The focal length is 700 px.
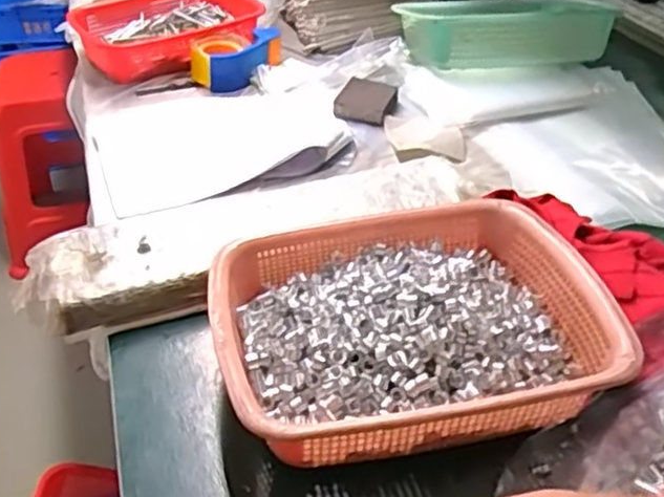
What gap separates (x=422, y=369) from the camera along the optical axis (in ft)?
1.752

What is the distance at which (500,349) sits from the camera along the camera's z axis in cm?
55.6

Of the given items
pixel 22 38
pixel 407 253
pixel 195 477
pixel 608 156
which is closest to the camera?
pixel 195 477

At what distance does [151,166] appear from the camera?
100.2 centimetres

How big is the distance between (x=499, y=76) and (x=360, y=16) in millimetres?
298

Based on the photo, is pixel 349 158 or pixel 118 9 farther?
pixel 118 9

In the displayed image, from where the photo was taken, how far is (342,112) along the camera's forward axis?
91.6 centimetres

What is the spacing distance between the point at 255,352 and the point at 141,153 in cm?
52.7

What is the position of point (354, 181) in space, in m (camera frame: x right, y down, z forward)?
(0.023, -0.071, 0.747)

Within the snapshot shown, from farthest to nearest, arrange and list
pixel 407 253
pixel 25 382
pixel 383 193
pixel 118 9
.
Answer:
pixel 25 382, pixel 118 9, pixel 383 193, pixel 407 253

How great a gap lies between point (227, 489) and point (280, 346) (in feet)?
0.362

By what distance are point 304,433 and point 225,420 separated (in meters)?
0.114

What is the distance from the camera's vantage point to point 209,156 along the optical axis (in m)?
1.010

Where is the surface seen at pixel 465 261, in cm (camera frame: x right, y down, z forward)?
(11.5, 1.0, 63.2)

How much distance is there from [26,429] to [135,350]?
3.457ft

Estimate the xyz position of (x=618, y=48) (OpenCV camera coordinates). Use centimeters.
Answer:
(41.3, -29.0, 103.7)

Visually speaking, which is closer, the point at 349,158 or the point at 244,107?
the point at 349,158

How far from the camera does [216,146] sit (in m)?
1.002

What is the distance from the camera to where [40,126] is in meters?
1.524

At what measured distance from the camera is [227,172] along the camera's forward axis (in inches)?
40.57

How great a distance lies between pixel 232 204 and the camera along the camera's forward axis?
757 millimetres

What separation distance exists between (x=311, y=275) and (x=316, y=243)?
0.032 meters

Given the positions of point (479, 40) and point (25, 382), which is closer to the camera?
point (479, 40)
